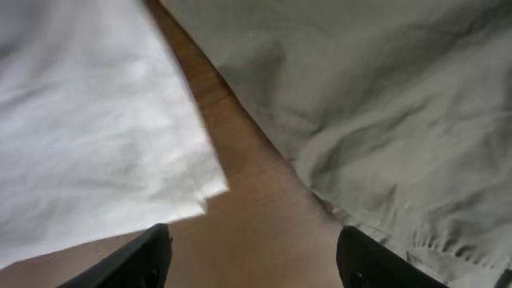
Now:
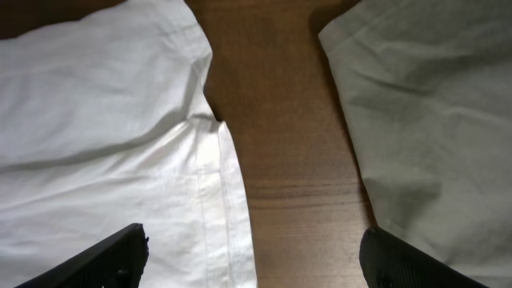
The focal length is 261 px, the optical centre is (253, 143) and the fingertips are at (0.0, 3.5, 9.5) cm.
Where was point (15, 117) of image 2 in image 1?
out of view
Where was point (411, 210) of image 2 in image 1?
[267, 84]
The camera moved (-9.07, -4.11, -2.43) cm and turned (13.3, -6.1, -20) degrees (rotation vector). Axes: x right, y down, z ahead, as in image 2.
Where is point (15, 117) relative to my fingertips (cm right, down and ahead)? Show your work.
Match in image 1: out of view, so can't triangulate
Estimated depth ≈ 23.7 cm
Right of the camera ≈ -21.9 cm
Down from the camera ≈ -2.4 cm
Offset = (right, down, depth) − fingertips = (-21.9, -2.4, 23.7) − (0.0, 3.5, 9.5) = (-21.9, -5.9, 14.2) cm
Between the fingers? no
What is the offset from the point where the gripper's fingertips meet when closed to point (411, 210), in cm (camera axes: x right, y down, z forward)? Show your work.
Match in image 1: (267, 84)
Lens distortion: small
Without the rotation = (267, 84) rotated by (-13.3, 6.1, 20) degrees = (303, 157)
Parallax in x = 303 − 411 = -108 px
Pixels from centre = 303 − 253 = 50 px
Depth = (focal length × move right − pixels from centre × move ahead) / parallax = (261 × (-9.07) − 50 × (-2.43)) / (-108) = (-2367.27 − (-121.5)) / (-108) = -2245.77 / (-108) = 20.8 cm
Right of the camera = (x − centre x) × depth / focal length = (411 − 253) × 20.8 / 261 = 12.6 cm
Down from the camera = (y − centre y) × depth / focal length = (210 − 143) × 20.8 / 261 = 5.3 cm
Offset = (right, down, depth) − fingertips = (12.6, 5.3, 20.8) − (0.0, 3.5, 9.5) = (12.6, 1.8, 11.3) cm
Between the fingers? no
